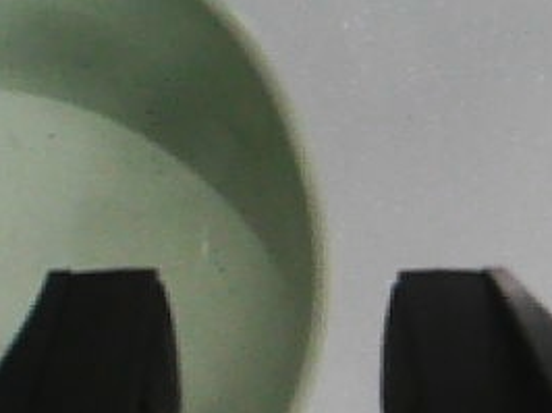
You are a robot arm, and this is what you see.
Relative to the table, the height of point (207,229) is 19 mm.
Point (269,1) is 0 mm above the table.
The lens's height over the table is 221 mm.
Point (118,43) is 32 mm above the table.
